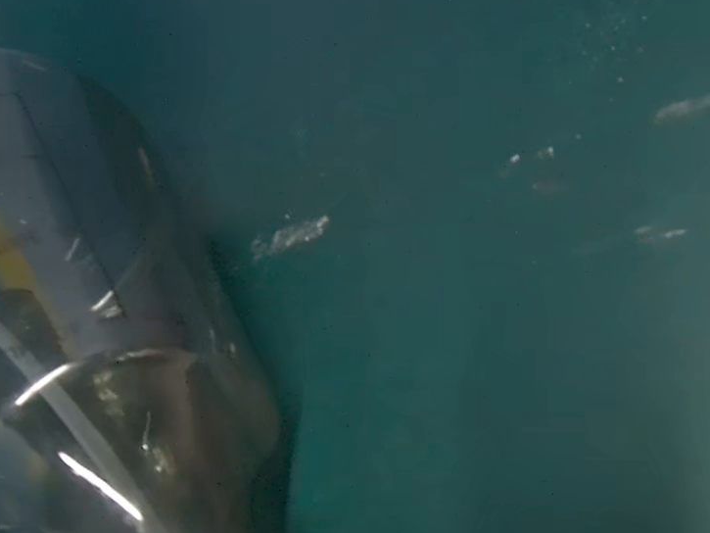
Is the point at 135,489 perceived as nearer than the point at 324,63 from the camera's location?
Yes

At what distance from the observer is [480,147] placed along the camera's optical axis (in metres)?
0.157

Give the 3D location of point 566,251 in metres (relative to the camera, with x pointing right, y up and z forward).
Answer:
(0.044, 0.003, 0.132)

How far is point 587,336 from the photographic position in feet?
0.399

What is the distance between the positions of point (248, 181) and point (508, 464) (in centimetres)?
11.9

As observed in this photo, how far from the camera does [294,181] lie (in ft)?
0.634

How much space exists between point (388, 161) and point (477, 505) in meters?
0.087

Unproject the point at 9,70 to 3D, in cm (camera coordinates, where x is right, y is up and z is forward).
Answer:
(-7.7, 4.0, 17.8)

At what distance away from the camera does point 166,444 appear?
5.12 inches

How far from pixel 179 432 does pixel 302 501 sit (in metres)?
0.032

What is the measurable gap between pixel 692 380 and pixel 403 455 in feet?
0.198

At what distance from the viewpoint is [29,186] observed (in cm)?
15.8

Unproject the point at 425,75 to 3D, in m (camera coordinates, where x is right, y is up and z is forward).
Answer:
(0.020, 0.045, 0.178)

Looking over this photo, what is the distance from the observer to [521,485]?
0.117 meters

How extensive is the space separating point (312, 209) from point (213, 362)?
55 millimetres

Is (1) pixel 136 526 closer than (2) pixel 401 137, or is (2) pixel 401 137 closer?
(1) pixel 136 526

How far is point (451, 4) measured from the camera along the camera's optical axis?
0.182 m

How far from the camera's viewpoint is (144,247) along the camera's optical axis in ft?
0.510

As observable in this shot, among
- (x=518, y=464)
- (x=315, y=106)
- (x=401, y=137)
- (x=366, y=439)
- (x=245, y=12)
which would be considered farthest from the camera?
(x=245, y=12)

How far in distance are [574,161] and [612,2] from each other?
38mm

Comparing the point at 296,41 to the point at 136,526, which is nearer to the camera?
the point at 136,526

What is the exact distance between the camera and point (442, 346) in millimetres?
141

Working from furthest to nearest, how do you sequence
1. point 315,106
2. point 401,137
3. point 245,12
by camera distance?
1. point 245,12
2. point 315,106
3. point 401,137
